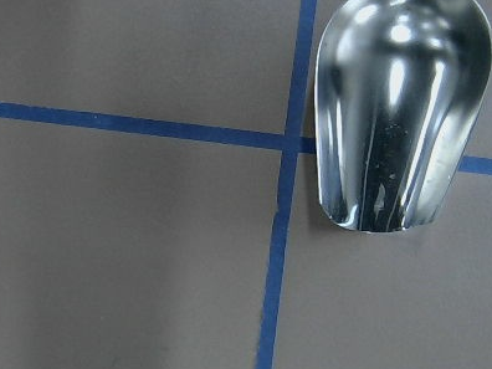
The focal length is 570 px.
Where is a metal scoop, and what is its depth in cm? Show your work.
Location: (405, 51)
Opposite edges: (320, 42), (484, 90)
Apparent size = sqrt((484 - 320)^2 + (90 - 42)^2) = 171 px
Physical size: about 9.7 cm
Depth = focal length * physical size / apparent size = 570 * 9.7 / 171 = 32.3 cm
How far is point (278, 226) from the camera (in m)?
0.365
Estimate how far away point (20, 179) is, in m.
0.374
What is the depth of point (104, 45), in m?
0.376
